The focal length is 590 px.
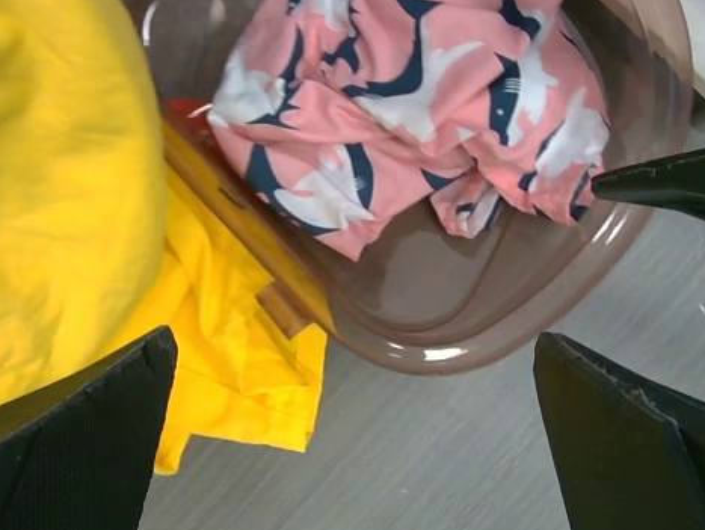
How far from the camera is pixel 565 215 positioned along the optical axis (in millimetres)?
432

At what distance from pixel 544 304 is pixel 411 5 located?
0.23 m

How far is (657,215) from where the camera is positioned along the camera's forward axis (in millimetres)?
483

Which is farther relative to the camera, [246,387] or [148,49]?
[148,49]

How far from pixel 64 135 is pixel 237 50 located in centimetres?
24.0

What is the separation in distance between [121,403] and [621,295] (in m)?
0.45

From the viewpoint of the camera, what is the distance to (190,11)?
1.593ft

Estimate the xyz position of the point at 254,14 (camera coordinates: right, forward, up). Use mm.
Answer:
(-79, 481, 203)

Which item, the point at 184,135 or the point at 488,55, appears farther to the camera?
the point at 184,135

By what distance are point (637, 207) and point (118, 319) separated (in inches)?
13.21

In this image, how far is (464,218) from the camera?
1.459ft

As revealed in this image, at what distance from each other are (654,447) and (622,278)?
16.97 inches

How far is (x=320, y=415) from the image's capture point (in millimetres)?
483

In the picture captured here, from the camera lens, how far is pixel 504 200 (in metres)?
0.46

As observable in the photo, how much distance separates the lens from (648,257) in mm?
480

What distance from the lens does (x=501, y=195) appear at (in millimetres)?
452

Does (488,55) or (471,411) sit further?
(471,411)

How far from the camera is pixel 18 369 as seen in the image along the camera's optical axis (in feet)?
1.11

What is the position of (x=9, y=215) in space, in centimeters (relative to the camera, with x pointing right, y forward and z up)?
(-15.9, 27.9, 2.3)

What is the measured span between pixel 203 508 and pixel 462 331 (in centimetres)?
25.5

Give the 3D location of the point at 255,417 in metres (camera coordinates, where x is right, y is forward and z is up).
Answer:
(-0.074, 0.460, -0.118)
